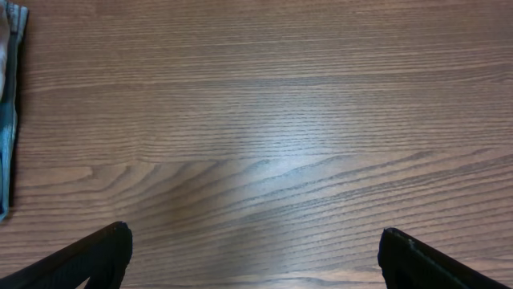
Question: To aim at the garment at (14, 13), where should the TCP go, across and up or down, in mm? Positive means right and down.
Answer: (-260, -77)

Question: From the camera, how far is the garment at (14, 13), in mm?
Answer: 278

